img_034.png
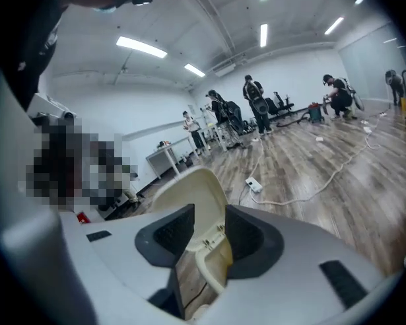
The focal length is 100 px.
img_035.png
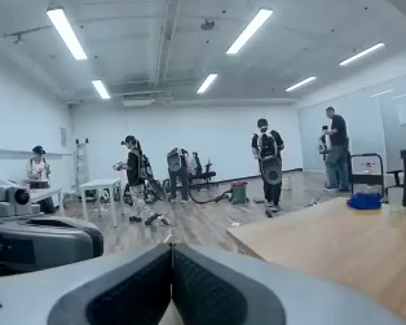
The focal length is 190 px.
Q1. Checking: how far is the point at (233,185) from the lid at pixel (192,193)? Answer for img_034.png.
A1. 3.2 feet

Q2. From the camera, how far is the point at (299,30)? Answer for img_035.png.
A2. 12.6 feet

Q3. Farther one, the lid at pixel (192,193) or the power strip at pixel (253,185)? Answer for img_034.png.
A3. the power strip

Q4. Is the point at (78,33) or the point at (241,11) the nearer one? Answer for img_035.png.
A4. the point at (78,33)

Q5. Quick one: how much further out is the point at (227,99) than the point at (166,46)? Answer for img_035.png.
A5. 8.0 feet

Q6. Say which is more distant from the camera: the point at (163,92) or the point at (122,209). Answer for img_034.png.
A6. the point at (163,92)

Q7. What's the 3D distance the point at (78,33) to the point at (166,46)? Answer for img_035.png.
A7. 5.9 feet

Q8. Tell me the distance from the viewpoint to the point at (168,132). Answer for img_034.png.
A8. 11.1 feet

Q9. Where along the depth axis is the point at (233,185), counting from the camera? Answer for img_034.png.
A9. 3.7 feet

